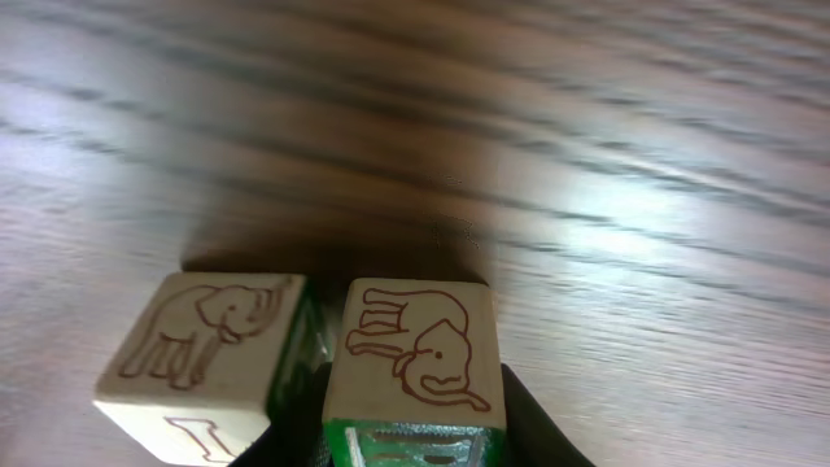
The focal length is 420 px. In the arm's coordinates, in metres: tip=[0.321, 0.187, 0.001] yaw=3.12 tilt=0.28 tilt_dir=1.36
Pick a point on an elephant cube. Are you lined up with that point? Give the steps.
Elephant cube: pixel (223, 352)
Where the gripper would land: (413, 341)
Gap right in the picture ≈ -0.033 m
Gap up in the picture ≈ 0.024 m, after correcting for the viewing angle (in raw pixels, the point is below the landing spot)
Picture right, in the arm's axes = (cos(yaw), sin(yaw)) = (cos(3.12), sin(3.12)) = (-1.000, 0.022)
Picture up, in the arm's axes = (-sin(yaw), cos(yaw)) = (-0.022, -1.000)
Move = gap right · picture right + gap up · picture up = -0.033 · (-1.000, 0.022) + 0.024 · (-0.022, -1.000) = (0.032, -0.025) m
Target = tip + move = (0.321, 0.187) + (0.032, -0.025) = (0.353, 0.162) m
Length of the move = √(0.032² + (-0.025)²) = 0.041 m
Lined up (within 0.02 m)? 0.041 ≥ 0.02, so no
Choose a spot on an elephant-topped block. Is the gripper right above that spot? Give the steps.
Elephant-topped block: pixel (413, 410)
Where the gripper would land: (413, 341)
Gap right in the picture ≈ 0.001 m
Gap up in the picture ≈ 0.026 m, after correcting for the viewing angle (in raw pixels, the point is below the landing spot)
Picture right, in the arm's axes = (cos(yaw), sin(yaw)) = (cos(3.12), sin(3.12)) = (-1.000, 0.022)
Picture up, in the arm's axes = (-sin(yaw), cos(yaw)) = (-0.022, -1.000)
Move = gap right · picture right + gap up · picture up = 0.001 · (-1.000, 0.022) + 0.026 · (-0.022, -1.000) = (-0.002, -0.026) m
Target = tip + move = (0.321, 0.187) + (-0.002, -0.026) = (0.319, 0.161) m
Length of the move = √((-0.002)² + (-0.026)²) = 0.026 m
Lined up (within 0.02 m)? 0.026 ≥ 0.02, so no
